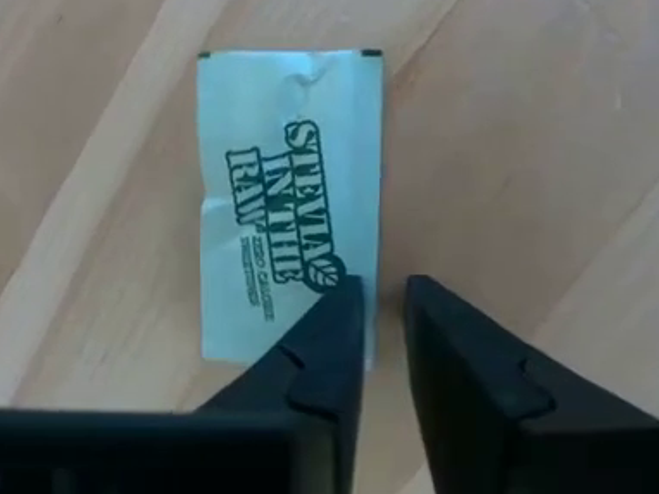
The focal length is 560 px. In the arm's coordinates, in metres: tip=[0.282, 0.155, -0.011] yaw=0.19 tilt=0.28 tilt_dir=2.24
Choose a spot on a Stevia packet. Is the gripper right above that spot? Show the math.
Stevia packet: at (283, 199)
Going straight down, the gripper lands at: (367, 303)
Error right in the picture ≈ -0.014 m
Error up in the picture ≈ 0.021 m
Picture right, in the arm's axes = (cos(yaw), sin(yaw)) = (cos(0.19), sin(0.19)) = (0.982, 0.189)
Picture up, in the arm's axes = (-sin(yaw), cos(yaw)) = (-0.189, 0.982)
Move = error right × picture right + error up × picture up = -0.014 × (0.982, 0.189) + 0.021 × (-0.189, 0.982) = (-0.018, 0.018) m
Target = tip + move = (0.282, 0.155) + (-0.018, 0.018) = (0.264, 0.173) m
Length of the move = √((-0.018)² + 0.018²) = 0.025 m
Lined up (within 0.02 m)? 0.025 ≥ 0.02, so no
